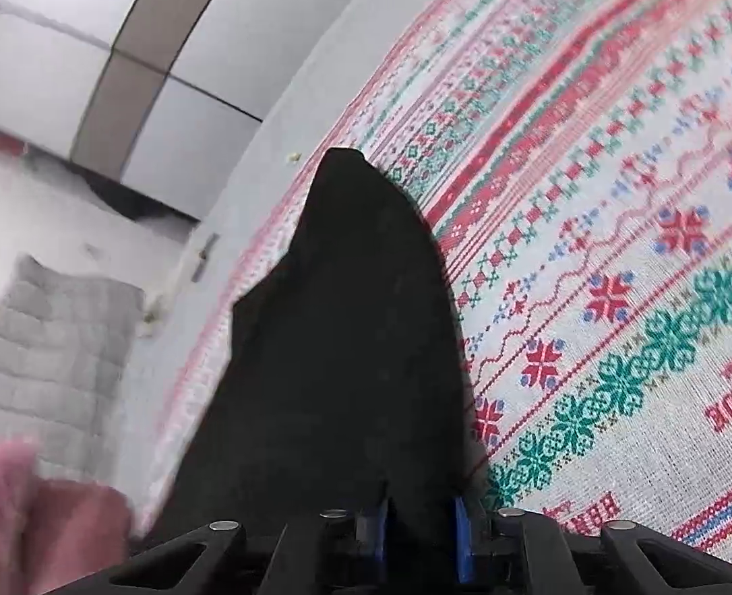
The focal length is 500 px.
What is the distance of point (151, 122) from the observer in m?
1.956

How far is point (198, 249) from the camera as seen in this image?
1.254 meters

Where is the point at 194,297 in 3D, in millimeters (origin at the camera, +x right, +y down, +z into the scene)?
(-319, -7, 918)

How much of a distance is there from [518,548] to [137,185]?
2403 mm

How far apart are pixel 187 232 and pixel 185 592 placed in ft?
8.069

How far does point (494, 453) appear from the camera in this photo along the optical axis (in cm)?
14.8

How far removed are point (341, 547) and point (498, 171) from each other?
0.180 m

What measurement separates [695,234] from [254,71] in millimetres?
2001

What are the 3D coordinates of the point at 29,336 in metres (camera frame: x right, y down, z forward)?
(-1.107, 0.080, 1.407)

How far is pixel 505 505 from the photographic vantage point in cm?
13.6

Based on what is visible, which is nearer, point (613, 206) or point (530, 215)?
point (613, 206)

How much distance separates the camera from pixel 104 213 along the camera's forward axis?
215.2cm

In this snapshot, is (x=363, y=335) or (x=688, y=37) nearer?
(x=688, y=37)

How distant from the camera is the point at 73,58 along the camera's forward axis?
171.0 cm

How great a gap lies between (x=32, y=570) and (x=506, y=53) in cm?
79.6

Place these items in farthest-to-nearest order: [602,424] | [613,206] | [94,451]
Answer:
[94,451]
[613,206]
[602,424]

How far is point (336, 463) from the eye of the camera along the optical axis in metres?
0.184

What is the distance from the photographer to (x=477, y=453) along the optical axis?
0.150 meters

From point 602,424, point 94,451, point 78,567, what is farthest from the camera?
point 94,451

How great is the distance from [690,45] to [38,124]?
247.7cm

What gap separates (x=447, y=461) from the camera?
14.6cm

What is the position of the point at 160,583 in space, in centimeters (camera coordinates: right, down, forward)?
(-3.6, 4.6, 7.1)

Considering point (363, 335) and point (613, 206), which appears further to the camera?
point (363, 335)
